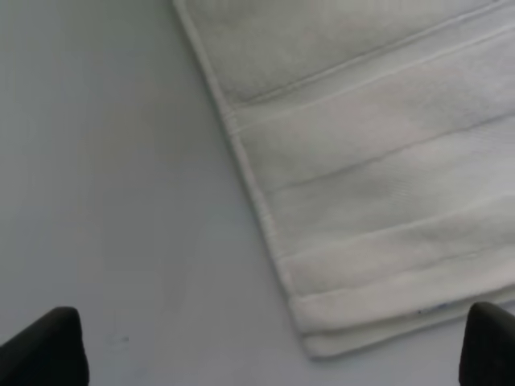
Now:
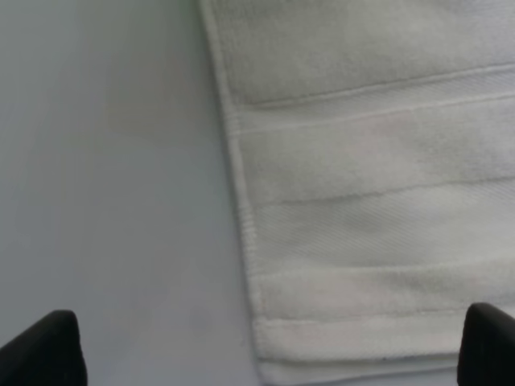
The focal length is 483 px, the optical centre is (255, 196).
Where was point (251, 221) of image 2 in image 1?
[267, 208]
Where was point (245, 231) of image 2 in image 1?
[263, 218]
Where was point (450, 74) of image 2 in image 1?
[423, 32]
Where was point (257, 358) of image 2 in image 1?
[299, 334]
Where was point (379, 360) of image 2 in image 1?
[413, 314]
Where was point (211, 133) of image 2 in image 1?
[213, 135]
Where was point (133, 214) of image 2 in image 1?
[158, 224]
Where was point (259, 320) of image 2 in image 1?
[294, 299]
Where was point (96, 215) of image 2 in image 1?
[126, 232]
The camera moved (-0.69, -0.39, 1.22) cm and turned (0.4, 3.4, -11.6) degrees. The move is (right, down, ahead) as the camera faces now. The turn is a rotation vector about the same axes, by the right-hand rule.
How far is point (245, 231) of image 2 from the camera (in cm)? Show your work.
In image 1: (263, 218)
Lens distortion: small
Corrected for the turn = (263, 218) rotated by (-0.4, -3.4, 11.6) degrees = (230, 220)
Disparity in x = 230 - 245 = -15 px
Pixels from centre = 230 - 255 = -25 px
Depth = (focal length · move right - pixels from centre · move ahead) / disparity = (483 · (-0.69) - (-25) · 1.22) / (-15) = (-333.27 - (-30.5)) / (-15) = -302.77 / (-15) = 20.2 cm
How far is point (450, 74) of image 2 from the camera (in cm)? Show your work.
In image 1: (423, 32)
Lens distortion: small
Corrected for the turn = (423, 32) rotated by (-0.4, -3.4, 11.6) degrees = (420, 72)
Disparity in x = 420 - 450 = -30 px
Pixels from centre = 420 - 255 = 165 px
Depth = (focal length · move right - pixels from centre · move ahead) / disparity = (483 · (-0.69) - 165 · 1.22) / (-30) = (-333.27 - 201.3) / (-30) = -534.57 / (-30) = 17.8 cm
